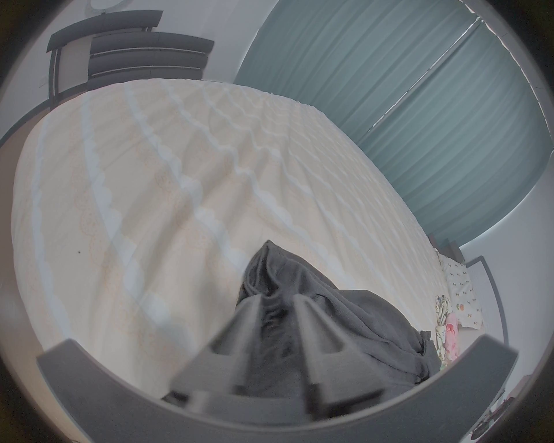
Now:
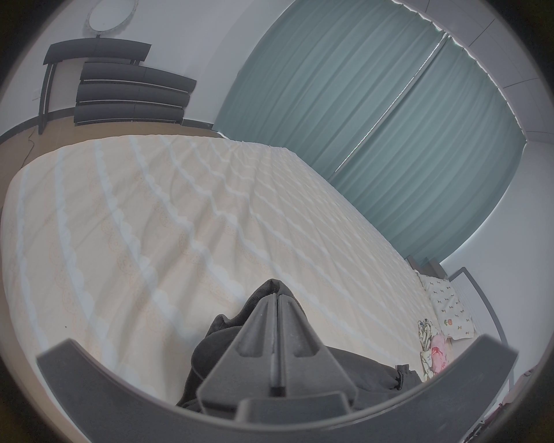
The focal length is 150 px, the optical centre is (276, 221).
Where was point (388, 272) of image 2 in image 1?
[413, 241]
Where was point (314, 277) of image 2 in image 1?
[353, 222]
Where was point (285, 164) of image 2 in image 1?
[315, 120]
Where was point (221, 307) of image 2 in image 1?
[270, 230]
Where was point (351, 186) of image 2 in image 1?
[379, 152]
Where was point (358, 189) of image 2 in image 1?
[387, 156]
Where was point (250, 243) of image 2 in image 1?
[293, 178]
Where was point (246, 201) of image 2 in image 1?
[284, 142]
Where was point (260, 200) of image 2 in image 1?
[297, 145]
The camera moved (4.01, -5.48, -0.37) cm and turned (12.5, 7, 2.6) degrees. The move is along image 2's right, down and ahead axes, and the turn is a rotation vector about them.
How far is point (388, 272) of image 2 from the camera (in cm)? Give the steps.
In image 1: (413, 241)
Lens distortion: too large to triangulate
Estimated depth ≈ 58.1 cm
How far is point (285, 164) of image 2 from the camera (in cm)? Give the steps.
In image 1: (315, 120)
Lens distortion: too large to triangulate
Estimated depth ≈ 76.2 cm
